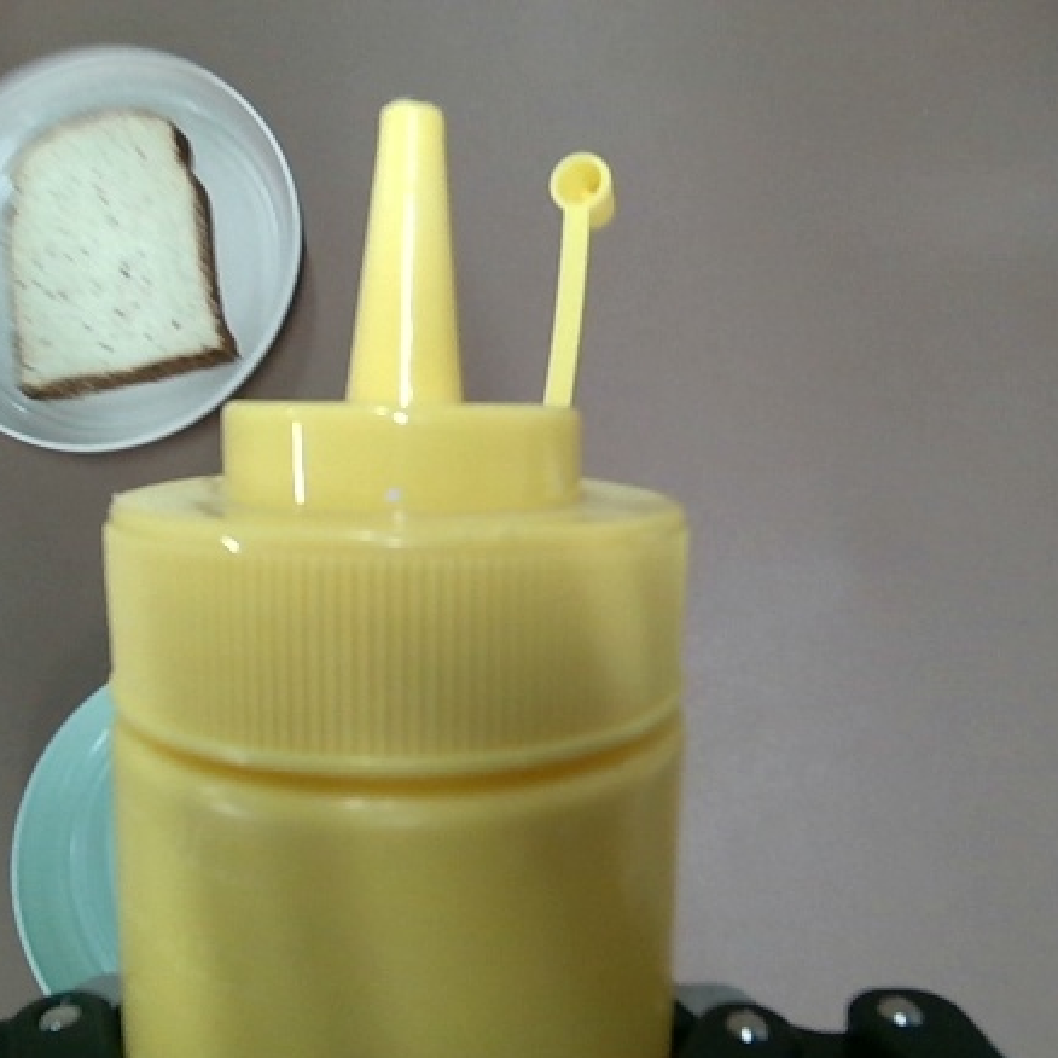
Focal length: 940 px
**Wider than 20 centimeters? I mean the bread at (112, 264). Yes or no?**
no

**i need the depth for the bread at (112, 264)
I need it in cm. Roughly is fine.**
45

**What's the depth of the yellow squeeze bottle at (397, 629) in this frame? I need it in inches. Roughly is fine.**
3

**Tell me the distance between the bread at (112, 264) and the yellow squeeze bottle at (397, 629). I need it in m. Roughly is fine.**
0.44

